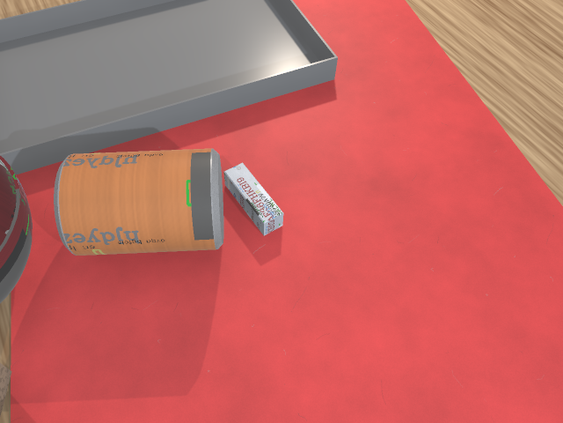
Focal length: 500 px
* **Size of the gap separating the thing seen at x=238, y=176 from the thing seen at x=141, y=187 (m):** 0.008 m
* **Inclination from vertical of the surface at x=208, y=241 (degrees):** 0°
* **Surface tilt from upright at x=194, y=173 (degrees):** 83°
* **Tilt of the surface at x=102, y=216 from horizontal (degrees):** 49°
